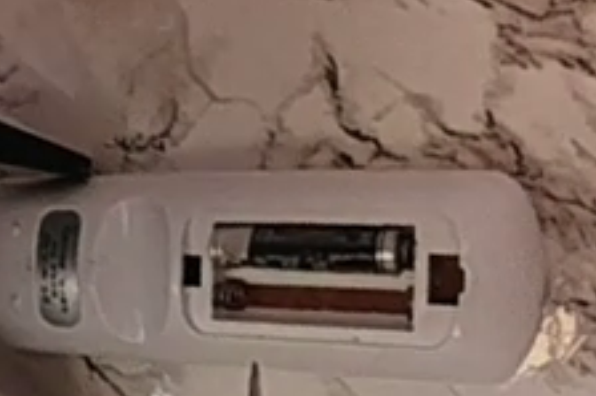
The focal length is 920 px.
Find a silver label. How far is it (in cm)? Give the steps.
Pixel: (59, 229)
Edges: (59, 211), (59, 325)
Size in pixels = 325 - 211 = 114 px
True size ≈ 2.7 cm
Distance from the camera = focal length * true size / size in pixels = 920 * 2.7 / 114 = 21.8 cm
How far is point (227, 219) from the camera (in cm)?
20.2
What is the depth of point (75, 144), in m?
0.236
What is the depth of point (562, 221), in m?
0.189
